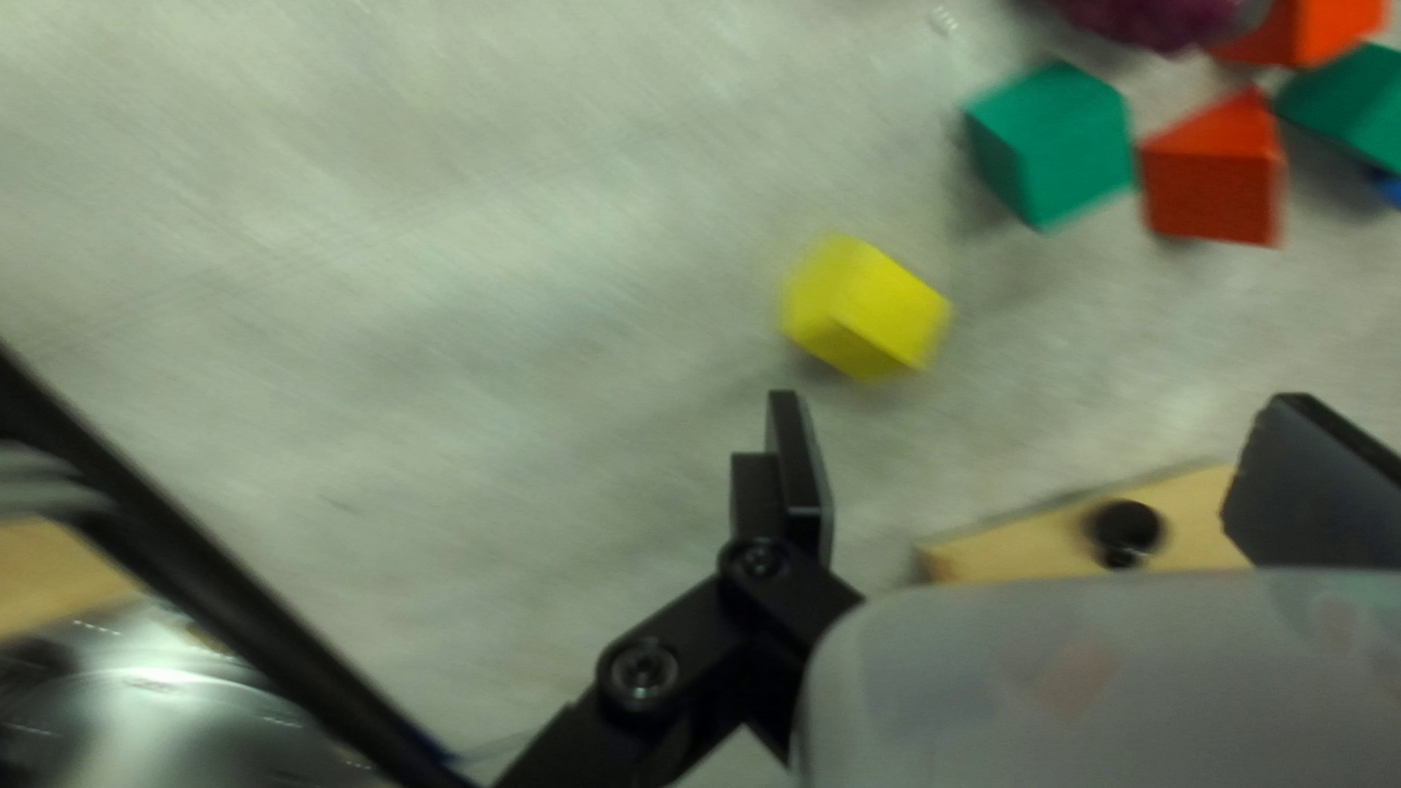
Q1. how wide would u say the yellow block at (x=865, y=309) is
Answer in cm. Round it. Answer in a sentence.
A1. A grasp on the yellow block at (x=865, y=309) requires a jaw opening of about 6 cm.

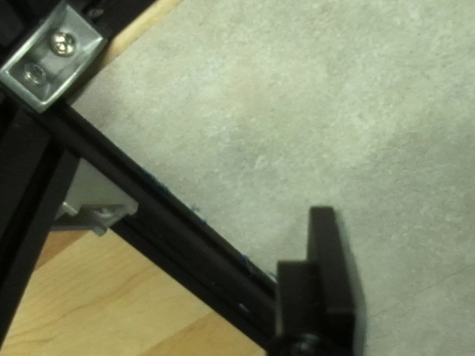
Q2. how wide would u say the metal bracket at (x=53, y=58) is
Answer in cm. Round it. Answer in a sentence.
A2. A grasp on the metal bracket at (x=53, y=58) requires a jaw opening of about 2 cm.

